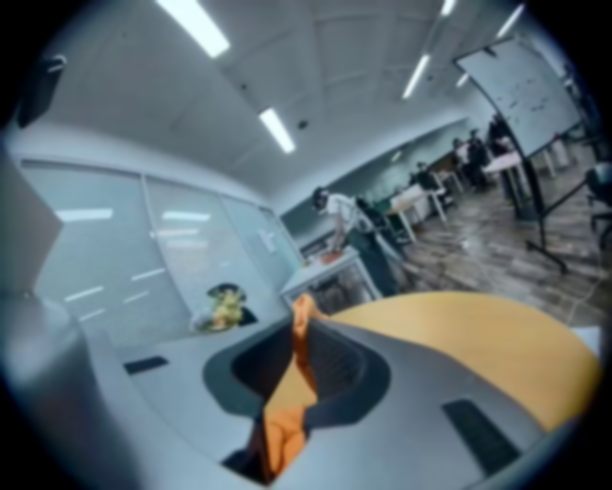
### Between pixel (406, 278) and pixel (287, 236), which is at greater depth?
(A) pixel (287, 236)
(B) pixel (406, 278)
A

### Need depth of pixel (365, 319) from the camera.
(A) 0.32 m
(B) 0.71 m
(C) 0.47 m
C

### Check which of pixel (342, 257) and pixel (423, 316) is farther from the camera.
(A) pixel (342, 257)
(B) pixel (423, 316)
A

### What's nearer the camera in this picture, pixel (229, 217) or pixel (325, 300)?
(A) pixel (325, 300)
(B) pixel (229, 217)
B

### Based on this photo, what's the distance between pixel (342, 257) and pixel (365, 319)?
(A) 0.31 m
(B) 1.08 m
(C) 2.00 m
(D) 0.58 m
B

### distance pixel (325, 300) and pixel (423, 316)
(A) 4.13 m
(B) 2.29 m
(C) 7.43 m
B

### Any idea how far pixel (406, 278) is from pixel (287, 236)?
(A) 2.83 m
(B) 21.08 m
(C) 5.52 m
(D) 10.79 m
A

